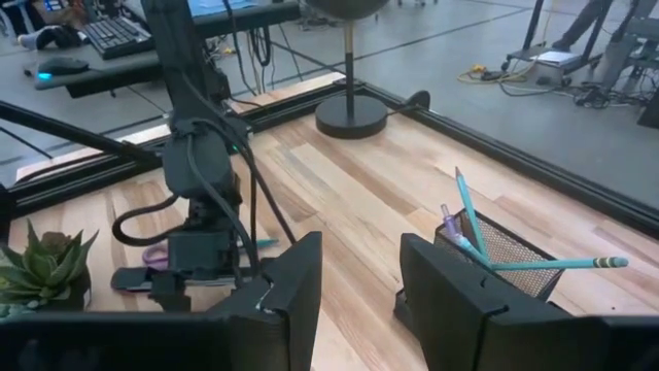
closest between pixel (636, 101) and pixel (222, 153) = pixel (222, 153)
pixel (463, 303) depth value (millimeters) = 66
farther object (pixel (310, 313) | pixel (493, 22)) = pixel (493, 22)
